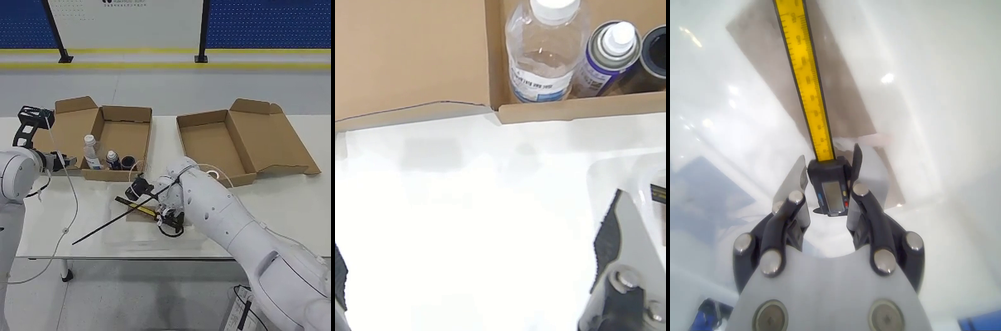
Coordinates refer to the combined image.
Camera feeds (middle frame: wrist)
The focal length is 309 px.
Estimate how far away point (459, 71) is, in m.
0.32
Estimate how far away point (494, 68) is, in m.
0.32
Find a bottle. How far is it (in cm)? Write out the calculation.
Position in the image: (548, 31)
Edge pixels: (505, 32), (589, 32)
Size in pixels = 589 − 505 = 84 px
Physical size ≈ 6.1 cm
Distance = focal length × physical size / size in pixels = 309 × 6.1 / 84 = 22.4 cm
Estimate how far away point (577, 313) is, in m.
0.35
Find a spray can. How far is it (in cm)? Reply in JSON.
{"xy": [611, 57], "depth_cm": 25.1}
